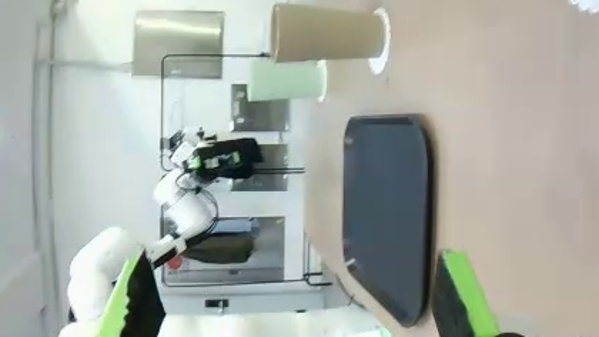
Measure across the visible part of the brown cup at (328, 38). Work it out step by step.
True span ≈ 7.1 cm
Edge pixels: (328, 9), (328, 59)
Span in pixels = 59 - 9 = 50 px
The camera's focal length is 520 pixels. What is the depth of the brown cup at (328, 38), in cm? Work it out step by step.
Distance from the camera = focal length × true span / span in pixels = 520 × 7.1 / 50 = 73.8 cm
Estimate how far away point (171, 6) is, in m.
4.572
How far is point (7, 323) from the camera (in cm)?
313.3
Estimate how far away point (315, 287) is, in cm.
432.5
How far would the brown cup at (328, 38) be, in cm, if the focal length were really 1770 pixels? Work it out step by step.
Distance from the camera = focal length × true span / span in pixels = 1770 × 7.1 / 50 = 251.3 cm
